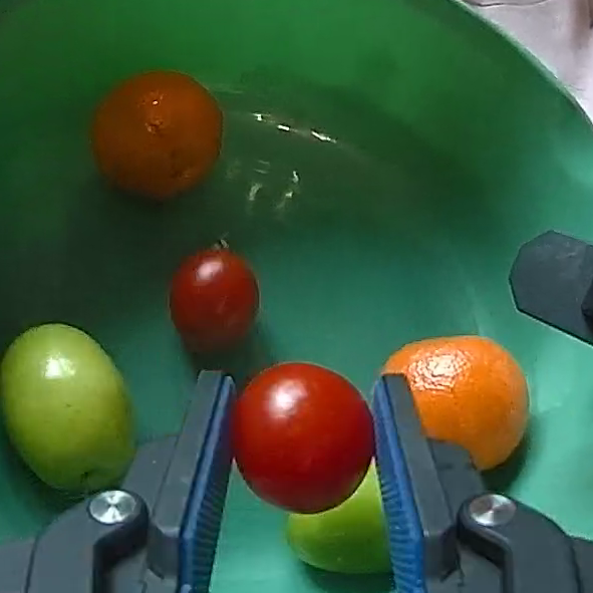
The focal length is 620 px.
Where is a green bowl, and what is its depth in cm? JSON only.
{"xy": [400, 144], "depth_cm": 23.3}
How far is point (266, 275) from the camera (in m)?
0.21
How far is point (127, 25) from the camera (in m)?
0.18
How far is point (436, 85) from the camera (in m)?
0.22
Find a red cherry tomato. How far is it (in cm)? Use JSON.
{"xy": [211, 290], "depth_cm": 17.3}
